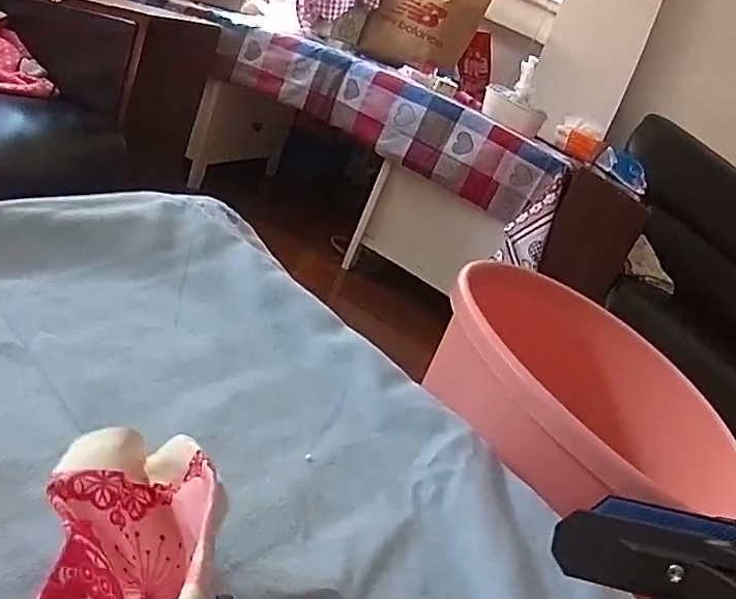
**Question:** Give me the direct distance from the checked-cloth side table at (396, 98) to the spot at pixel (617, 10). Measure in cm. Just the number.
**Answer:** 88.2

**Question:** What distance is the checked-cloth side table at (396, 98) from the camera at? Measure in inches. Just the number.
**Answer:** 58.6

